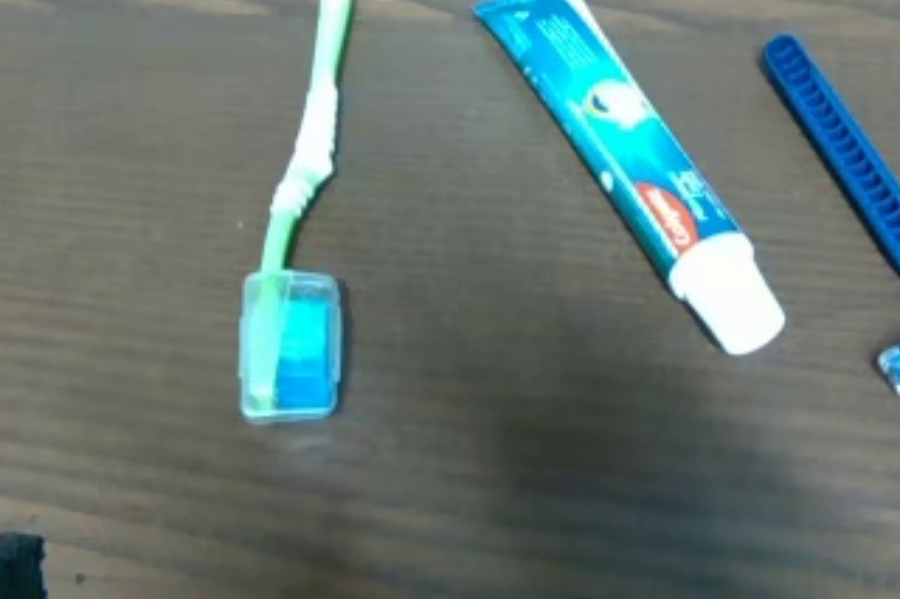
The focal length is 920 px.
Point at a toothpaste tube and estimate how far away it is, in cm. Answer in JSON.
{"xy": [544, 26], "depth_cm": 26.9}
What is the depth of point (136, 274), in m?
0.243
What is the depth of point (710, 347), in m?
0.227
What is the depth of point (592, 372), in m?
0.223
